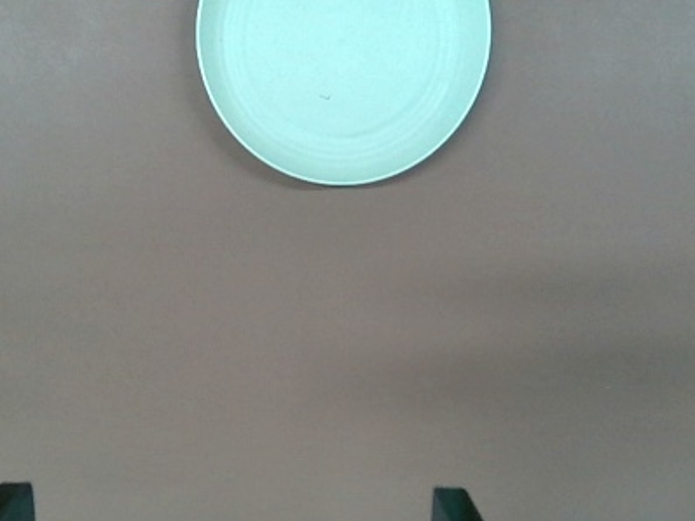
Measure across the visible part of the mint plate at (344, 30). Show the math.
Actual span ≈ 22.9 cm
Edge pixels: (196, 32), (491, 32)
Apparent span = 491 - 196 = 295 px
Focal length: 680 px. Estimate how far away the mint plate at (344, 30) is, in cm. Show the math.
Depth = focal length * actual span / apparent span = 680 * 22.9 / 295 = 52.8 cm
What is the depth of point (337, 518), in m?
0.616
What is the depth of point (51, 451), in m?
0.608
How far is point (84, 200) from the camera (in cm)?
56.5
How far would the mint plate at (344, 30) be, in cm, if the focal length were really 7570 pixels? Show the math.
Depth = focal length * actual span / apparent span = 7570 * 22.9 / 295 = 587.6 cm
